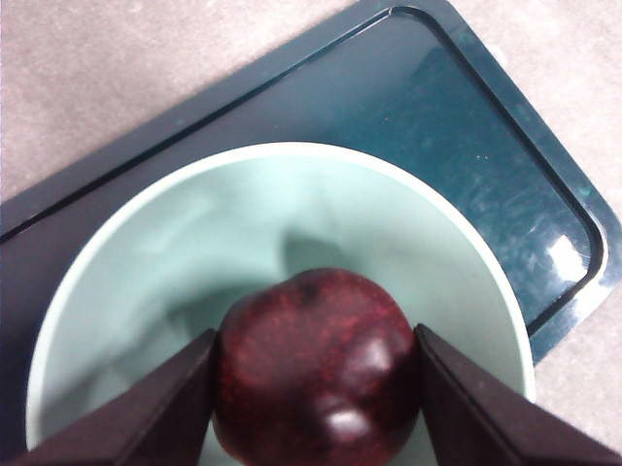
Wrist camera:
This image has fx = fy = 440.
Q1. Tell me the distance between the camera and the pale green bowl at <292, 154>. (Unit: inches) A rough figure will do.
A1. approximately 5 inches

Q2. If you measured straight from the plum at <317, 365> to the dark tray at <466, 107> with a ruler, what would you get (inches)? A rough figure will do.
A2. approximately 6 inches

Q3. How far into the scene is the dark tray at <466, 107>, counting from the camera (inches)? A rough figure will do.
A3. approximately 8 inches

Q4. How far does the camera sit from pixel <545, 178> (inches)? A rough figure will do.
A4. approximately 8 inches

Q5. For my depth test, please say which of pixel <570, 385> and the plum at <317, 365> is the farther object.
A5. pixel <570, 385>

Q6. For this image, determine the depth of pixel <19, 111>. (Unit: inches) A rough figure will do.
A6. approximately 7 inches

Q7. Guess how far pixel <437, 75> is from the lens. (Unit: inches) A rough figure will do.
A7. approximately 8 inches

